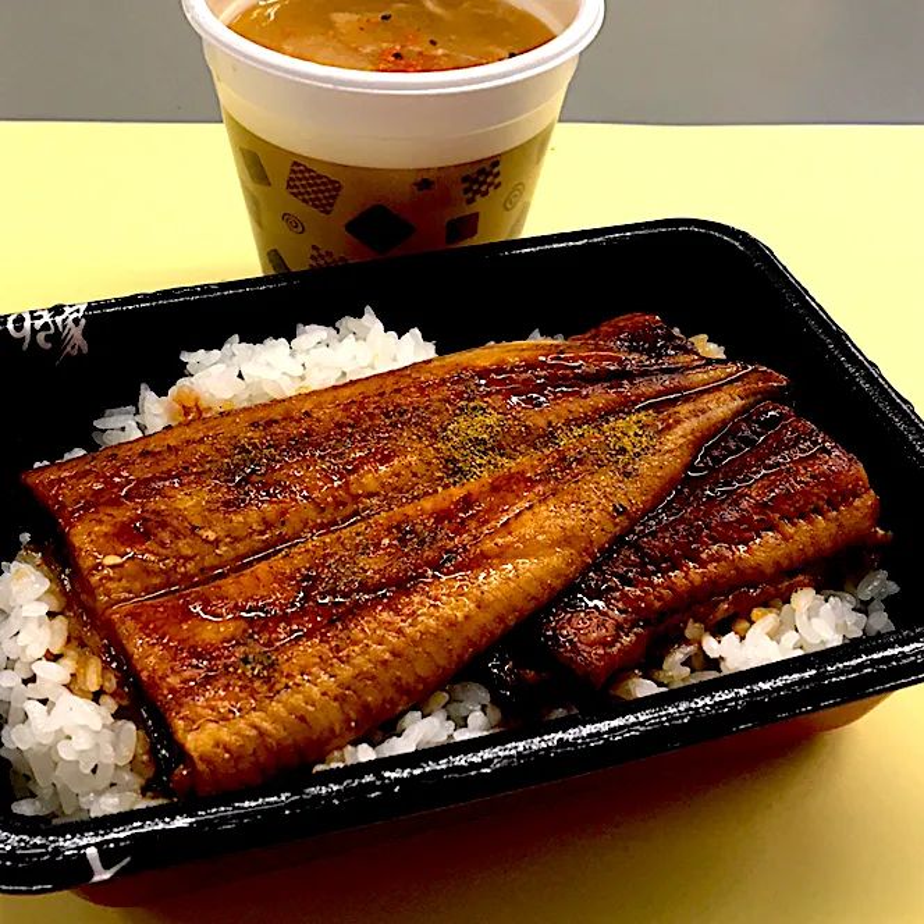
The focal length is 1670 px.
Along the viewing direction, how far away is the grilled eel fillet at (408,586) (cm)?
31.4

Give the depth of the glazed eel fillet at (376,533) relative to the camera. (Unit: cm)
32.2

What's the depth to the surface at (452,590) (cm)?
31.4

